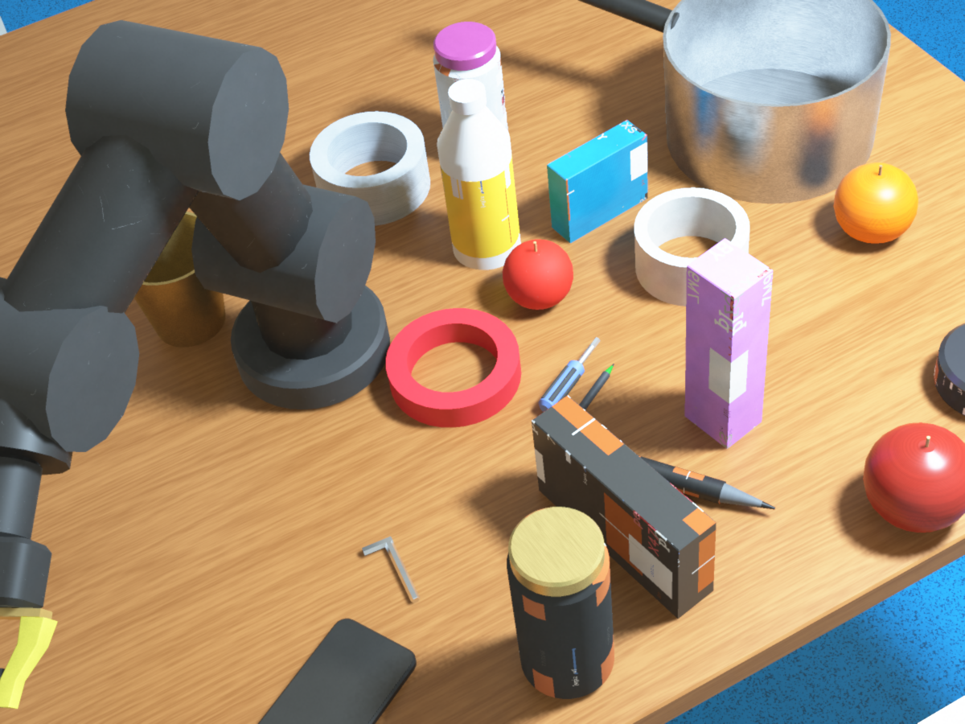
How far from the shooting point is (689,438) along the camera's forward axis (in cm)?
118.1

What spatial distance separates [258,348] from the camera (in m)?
1.241

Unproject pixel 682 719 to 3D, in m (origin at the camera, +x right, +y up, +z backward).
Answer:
(0.270, -0.483, -2.005)

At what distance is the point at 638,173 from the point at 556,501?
34.8cm

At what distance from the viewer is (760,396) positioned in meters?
1.156

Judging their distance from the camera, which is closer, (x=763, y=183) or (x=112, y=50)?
(x=112, y=50)

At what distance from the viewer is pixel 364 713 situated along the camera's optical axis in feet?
3.407

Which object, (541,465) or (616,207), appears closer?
(541,465)

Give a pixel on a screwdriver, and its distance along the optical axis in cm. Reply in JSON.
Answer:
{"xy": [566, 379], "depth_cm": 121.2}

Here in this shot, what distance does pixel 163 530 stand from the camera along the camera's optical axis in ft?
3.839

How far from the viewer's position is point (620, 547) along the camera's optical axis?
42.83 inches

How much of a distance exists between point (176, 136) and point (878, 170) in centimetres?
62.5

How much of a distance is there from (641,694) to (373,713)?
0.616ft

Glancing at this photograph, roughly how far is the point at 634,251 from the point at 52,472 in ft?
1.834

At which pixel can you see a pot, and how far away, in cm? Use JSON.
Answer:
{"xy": [773, 71], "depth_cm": 146.4}

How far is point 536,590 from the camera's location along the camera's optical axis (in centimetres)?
93.9

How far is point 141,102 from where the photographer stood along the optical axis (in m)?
0.949

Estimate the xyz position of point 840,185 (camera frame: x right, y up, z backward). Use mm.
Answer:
(310, 153, -1284)

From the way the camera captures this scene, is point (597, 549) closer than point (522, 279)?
Yes
